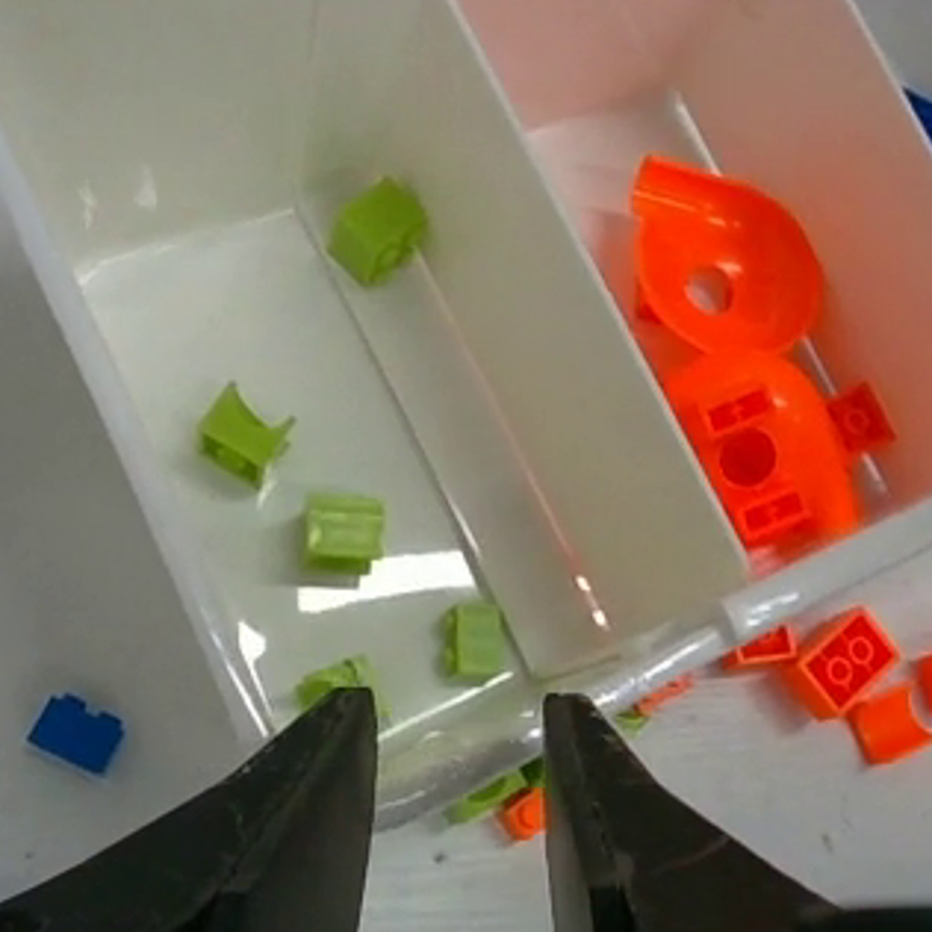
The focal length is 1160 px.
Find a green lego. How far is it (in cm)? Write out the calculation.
Position in the image: (381, 222)
Edge pixels: (342, 266), (415, 193)
Size in the image = sqrt((415 - 342)**2 + (266 - 193)**2) = 103 px
Actual size ~ 2.3 cm
Distance = focal length * actual size / size in the image = 1160 * 2.3 / 103 = 25.9 cm
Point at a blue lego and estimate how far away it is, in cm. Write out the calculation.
Position in the image: (75, 735)
Edge pixels: (38, 714), (112, 750)
Size in the image = sqrt((112 - 38)**2 + (750 - 714)**2) = 82 px
Actual size ~ 1.6 cm
Distance = focal length * actual size / size in the image = 1160 * 1.6 / 82 = 22.6 cm
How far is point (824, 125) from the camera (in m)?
0.268
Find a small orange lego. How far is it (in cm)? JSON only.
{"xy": [847, 656], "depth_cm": 27.1}
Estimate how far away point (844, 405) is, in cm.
28.1
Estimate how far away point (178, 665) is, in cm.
23.8
